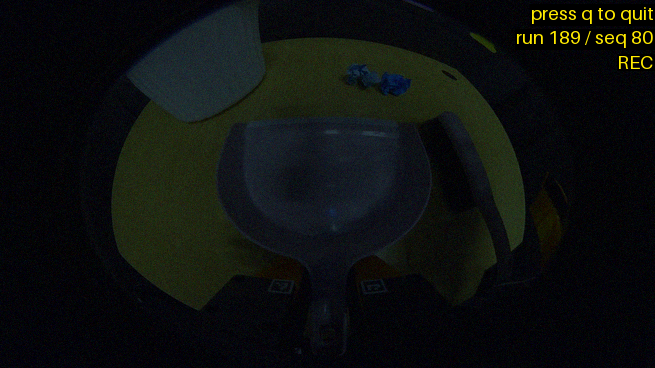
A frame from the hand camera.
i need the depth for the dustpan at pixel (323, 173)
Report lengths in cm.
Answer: From the viewpoint of this photo, the dustpan at pixel (323, 173) is 17 cm away.
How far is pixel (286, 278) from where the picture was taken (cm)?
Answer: The estimated depth of pixel (286, 278) from the camera is 9 cm.
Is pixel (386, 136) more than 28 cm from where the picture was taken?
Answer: no
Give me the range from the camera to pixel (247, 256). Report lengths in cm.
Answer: The range from the camera to pixel (247, 256) is 17 cm.
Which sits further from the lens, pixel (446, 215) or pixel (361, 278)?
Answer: In this photo, of pixel (361, 278) and pixel (446, 215), the more distant one is pixel (446, 215).
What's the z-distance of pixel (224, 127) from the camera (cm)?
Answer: Relative to the camera, pixel (224, 127) sits at a depth of 21 cm.
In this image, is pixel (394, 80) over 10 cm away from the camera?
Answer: yes
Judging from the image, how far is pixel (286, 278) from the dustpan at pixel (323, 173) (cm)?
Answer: Pixel (286, 278) and the dustpan at pixel (323, 173) sit about 12 cm from each other.
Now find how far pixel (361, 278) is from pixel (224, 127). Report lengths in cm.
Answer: The vector from pixel (224, 127) to pixel (361, 278) has a length of 28 cm.
